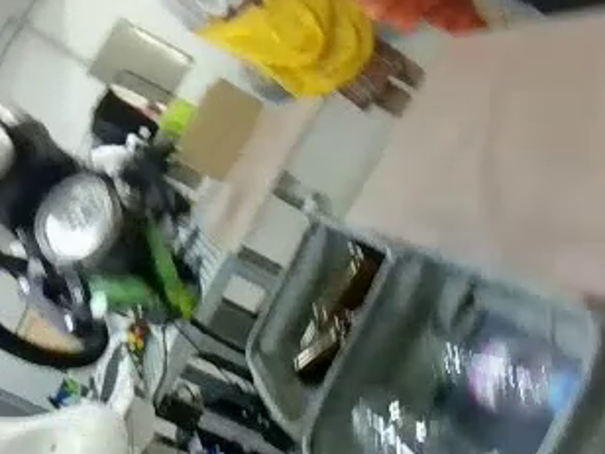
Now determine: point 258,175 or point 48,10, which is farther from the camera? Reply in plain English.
Point 48,10 is the farther one.

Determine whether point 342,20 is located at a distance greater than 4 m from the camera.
No

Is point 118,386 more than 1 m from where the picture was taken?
Yes

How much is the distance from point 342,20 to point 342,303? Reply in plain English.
approx 1.62 m

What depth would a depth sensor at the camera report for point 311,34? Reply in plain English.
2.26 m or so.

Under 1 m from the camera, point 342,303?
Yes

